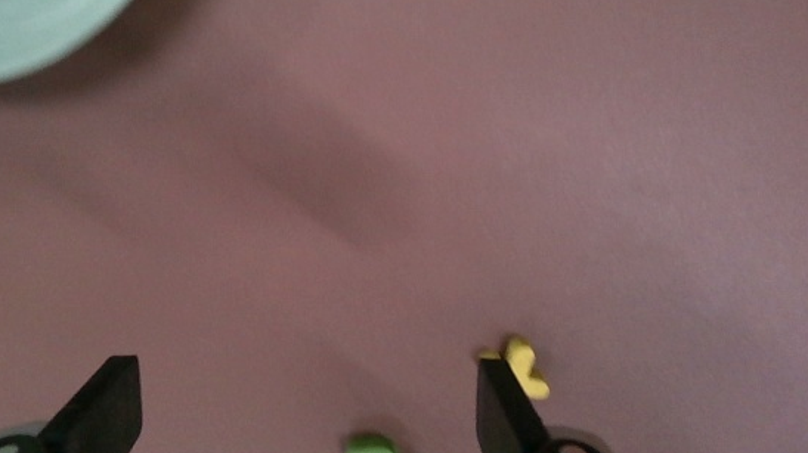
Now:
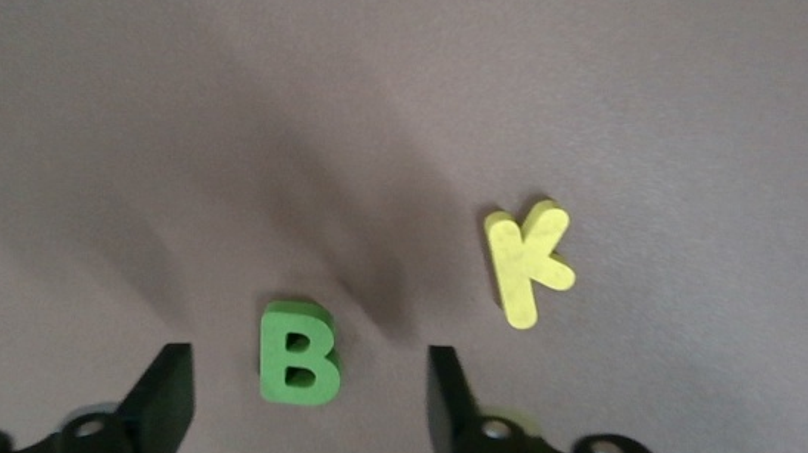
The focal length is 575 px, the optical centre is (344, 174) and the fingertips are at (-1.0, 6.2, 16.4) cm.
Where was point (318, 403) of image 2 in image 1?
out of view
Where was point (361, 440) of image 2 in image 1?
out of view
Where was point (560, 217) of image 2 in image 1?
[529, 355]
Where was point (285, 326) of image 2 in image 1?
out of view
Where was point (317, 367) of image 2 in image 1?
out of view
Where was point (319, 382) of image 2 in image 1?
out of view
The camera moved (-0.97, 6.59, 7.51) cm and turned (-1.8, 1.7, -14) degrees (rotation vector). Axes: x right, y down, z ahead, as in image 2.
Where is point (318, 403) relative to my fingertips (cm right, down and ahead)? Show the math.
In image 1: out of view, so can't triangulate
Depth by eye ≈ 17.6 cm
Right of the camera = (x - centre x) * depth / focal length = (318 - 344) * 17.6 / 575 = -0.8 cm
Down from the camera = (y - centre y) * depth / focal length = (403 - 174) * 17.6 / 575 = 7.0 cm
From the fingertips = (right, down, depth) - fingertips = (-0.8, 7.0, 17.6) - (-1.0, 6.2, 16.4) = (0.2, 0.8, 1.2) cm
Between the fingers? maybe
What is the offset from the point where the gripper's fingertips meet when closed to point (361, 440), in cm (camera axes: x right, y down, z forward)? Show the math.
In image 1: out of view, so can't triangulate
Depth by eye ≈ 18.5 cm
Right of the camera = (x - centre x) * depth / focal length = (361 - 344) * 18.5 / 575 = 0.5 cm
Down from the camera = (y - centre y) * depth / focal length = (440 - 174) * 18.5 / 575 = 8.6 cm
From the fingertips = (right, down, depth) - fingertips = (0.5, 8.6, 18.5) - (-1.0, 6.2, 16.4) = (1.5, 2.4, 2.1) cm
Between the fingers? no
